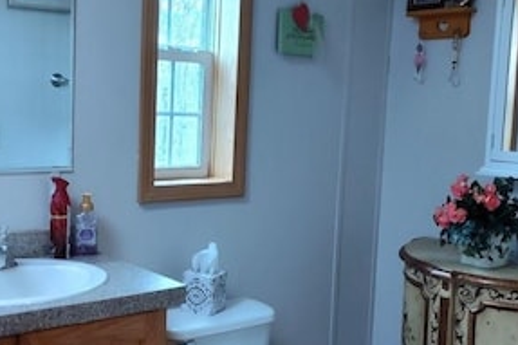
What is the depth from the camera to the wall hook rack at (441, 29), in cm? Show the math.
Edges: (453, 5), (453, 83)
Actual size parallel to the image plane ≈ 29.8 cm
Size in pixels = 83 − 5 = 78 px
Focal length ≈ 760 px
Depth = focal length × actual size ÷ size in pixels = 760 × 29.8 ÷ 78 = 290.4 cm
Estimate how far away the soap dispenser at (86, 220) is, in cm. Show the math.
Edges: (85, 193), (85, 256)
Actual size parallel to the image plane ≈ 19.3 cm
Size in pixels = 256 − 193 = 63 px
Depth = focal length × actual size ÷ size in pixels = 760 × 19.3 ÷ 63 = 232.8 cm
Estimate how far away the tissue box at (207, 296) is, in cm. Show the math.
Edges: (205, 273), (205, 316)
Actual size parallel to the image plane ≈ 13.9 cm
Size in pixels = 316 − 273 = 43 px
Depth = focal length × actual size ÷ size in pixels = 760 × 13.9 ÷ 43 = 245.7 cm
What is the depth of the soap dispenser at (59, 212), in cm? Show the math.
Edges: (60, 175), (59, 258)
Actual size parallel to the image plane ≈ 25.0 cm
Size in pixels = √((60 − 59)² + (258 − 175)²) = 83 px
Depth = focal length × actual size ÷ size in pixels = 760 × 25.0 ÷ 83 = 228.9 cm
